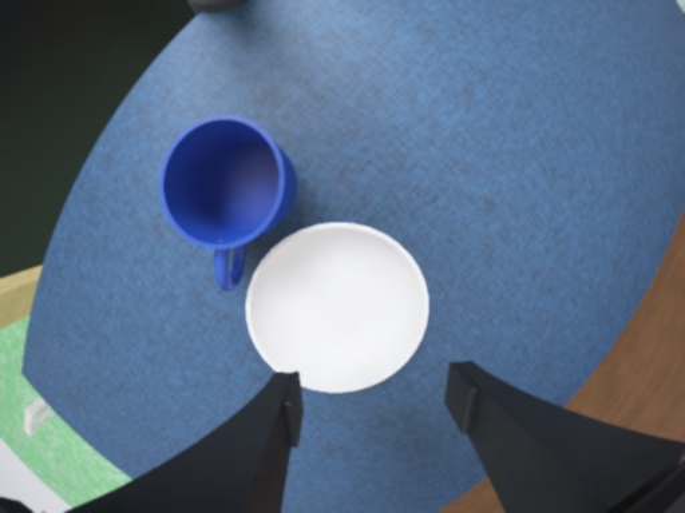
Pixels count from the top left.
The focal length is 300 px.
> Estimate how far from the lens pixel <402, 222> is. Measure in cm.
25.6 cm
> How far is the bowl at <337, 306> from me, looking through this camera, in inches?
10.3 in
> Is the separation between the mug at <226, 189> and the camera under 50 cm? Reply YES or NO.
YES
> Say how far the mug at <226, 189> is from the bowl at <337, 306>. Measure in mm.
141 mm
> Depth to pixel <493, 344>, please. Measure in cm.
28.6 cm
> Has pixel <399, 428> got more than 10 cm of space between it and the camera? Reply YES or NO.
YES
